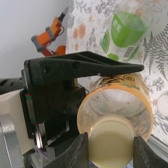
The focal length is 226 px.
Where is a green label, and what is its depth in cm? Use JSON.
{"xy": [128, 28], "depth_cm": 38.3}
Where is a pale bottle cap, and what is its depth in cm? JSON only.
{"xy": [111, 142], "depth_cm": 13.8}
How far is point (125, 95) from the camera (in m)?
0.17
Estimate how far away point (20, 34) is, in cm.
68.7
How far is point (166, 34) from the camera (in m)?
0.38
